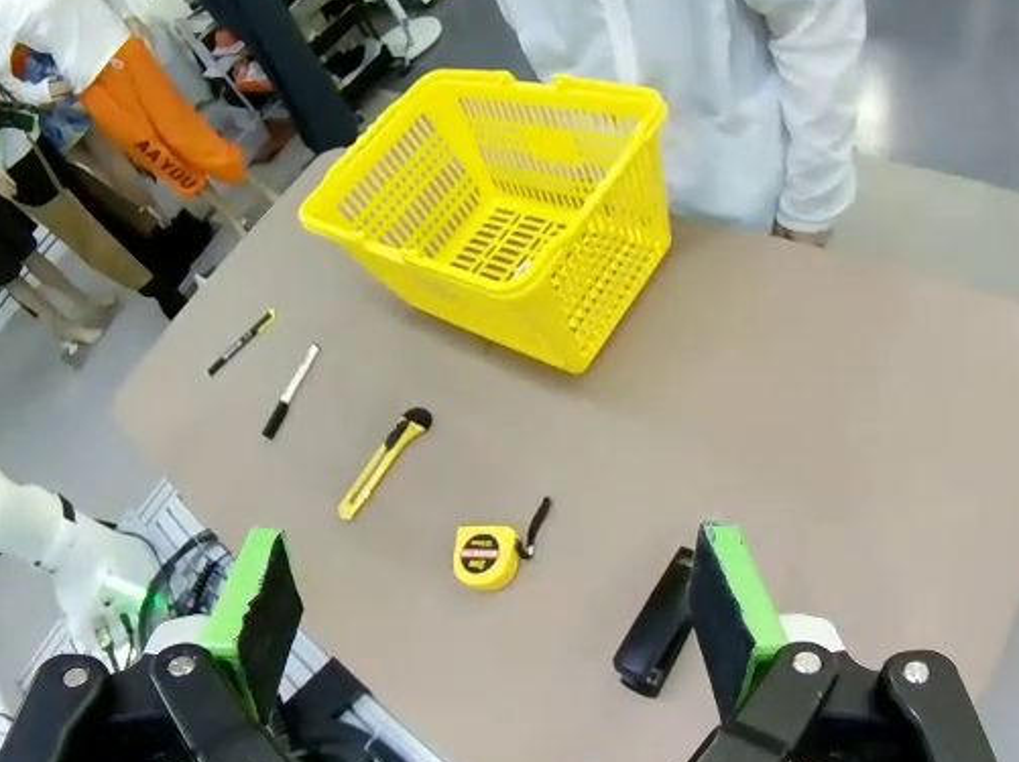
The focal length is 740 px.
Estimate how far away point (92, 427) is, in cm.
274.5
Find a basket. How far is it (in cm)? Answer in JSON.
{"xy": [501, 200], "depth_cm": 94.8}
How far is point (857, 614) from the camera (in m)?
0.488
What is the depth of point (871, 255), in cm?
173.0
